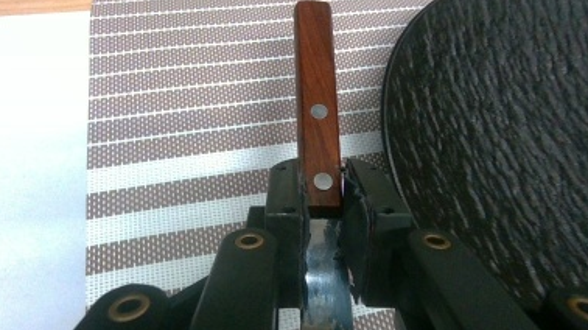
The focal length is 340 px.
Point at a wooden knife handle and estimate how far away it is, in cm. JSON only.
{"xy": [319, 156], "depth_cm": 9.8}
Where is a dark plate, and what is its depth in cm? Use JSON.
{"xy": [503, 89], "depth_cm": 16.6}
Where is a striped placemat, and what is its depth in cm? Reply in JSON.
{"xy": [190, 131], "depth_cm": 15.8}
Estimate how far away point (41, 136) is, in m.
0.15
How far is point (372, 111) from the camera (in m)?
0.17
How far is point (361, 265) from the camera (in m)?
0.08
